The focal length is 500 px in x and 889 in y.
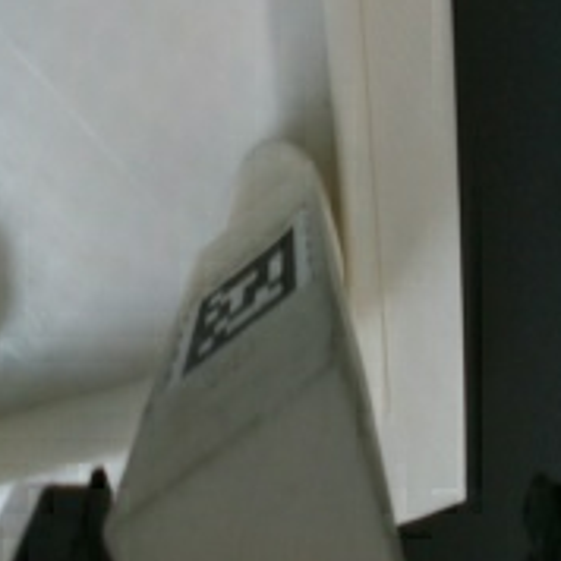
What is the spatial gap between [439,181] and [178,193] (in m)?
0.074

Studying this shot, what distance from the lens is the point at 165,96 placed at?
14.2 centimetres

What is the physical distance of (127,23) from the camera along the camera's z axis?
0.452ft

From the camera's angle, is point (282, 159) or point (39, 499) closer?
point (39, 499)

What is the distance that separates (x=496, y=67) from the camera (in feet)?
0.476

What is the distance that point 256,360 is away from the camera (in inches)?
2.67

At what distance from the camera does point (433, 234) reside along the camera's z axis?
0.413 feet

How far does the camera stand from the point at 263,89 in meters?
0.142

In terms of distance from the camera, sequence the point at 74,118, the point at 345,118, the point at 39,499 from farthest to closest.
1. the point at 74,118
2. the point at 345,118
3. the point at 39,499

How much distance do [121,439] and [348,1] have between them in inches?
3.47

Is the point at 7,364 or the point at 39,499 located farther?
the point at 7,364

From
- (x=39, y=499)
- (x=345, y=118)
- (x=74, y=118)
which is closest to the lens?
(x=39, y=499)

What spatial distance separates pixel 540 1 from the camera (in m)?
0.142

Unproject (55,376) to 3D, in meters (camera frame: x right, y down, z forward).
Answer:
(-0.070, 0.017, 0.157)

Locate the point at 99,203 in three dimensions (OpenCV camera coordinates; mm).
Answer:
(-53, -13, 147)

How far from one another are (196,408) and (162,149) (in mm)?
86

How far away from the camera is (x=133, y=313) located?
154 millimetres

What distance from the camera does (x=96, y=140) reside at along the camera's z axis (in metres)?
0.144

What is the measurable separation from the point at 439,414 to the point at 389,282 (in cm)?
2.7

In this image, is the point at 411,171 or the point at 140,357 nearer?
the point at 411,171

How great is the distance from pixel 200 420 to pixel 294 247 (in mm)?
27

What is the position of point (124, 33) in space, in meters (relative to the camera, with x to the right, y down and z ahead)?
(-0.043, -0.039, 0.138)
